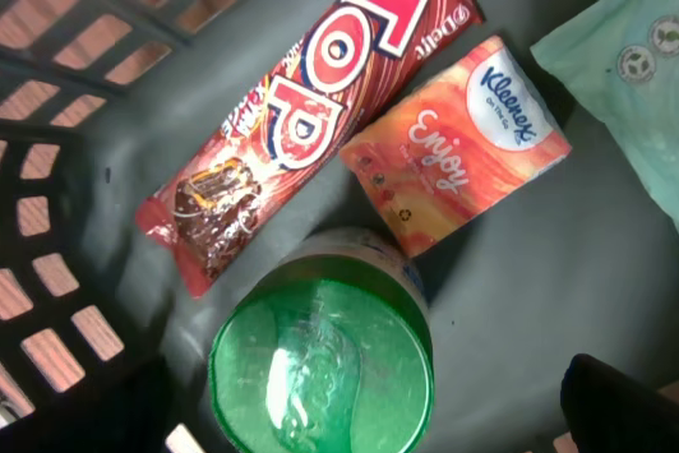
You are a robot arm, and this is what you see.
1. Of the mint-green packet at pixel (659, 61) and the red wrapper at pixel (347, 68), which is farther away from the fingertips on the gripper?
The mint-green packet
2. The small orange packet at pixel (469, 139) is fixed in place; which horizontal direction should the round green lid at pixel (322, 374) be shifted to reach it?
Right
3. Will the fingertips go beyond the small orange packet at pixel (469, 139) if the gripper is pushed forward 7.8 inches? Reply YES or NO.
YES
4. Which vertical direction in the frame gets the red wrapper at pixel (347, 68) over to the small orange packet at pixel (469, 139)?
Down
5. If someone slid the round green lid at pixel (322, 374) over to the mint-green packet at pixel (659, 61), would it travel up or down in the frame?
Up
